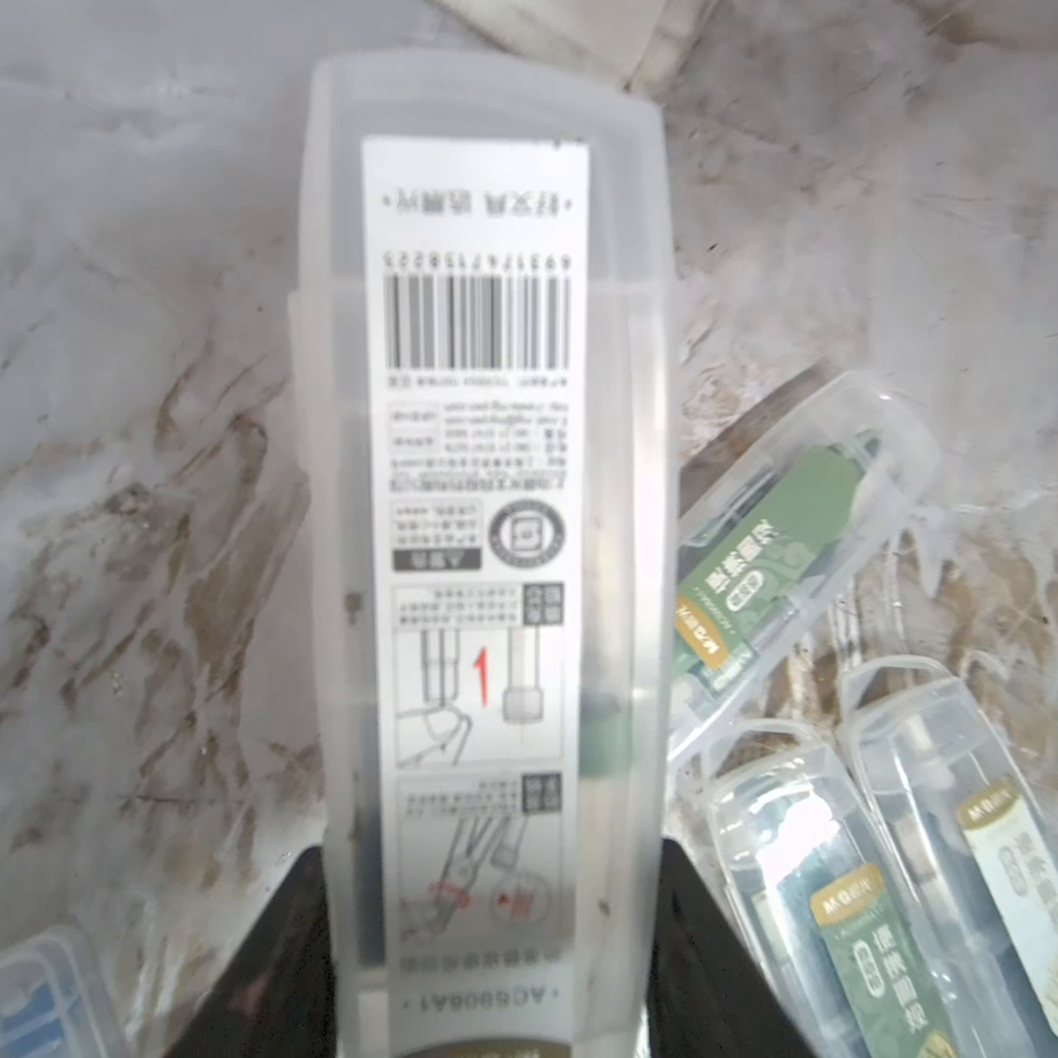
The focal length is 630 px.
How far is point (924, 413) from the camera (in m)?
0.212
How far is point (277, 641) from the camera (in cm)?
17.0
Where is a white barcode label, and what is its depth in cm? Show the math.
Position in the image: (462, 319)
Edges: (385, 313), (571, 313)
Size in the image = 571 - 385 = 186 px
Physical size: about 1.9 cm
Depth = focal length * physical size / size in the image = 630 * 1.9 / 186 = 6.4 cm
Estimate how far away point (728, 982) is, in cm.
6.7
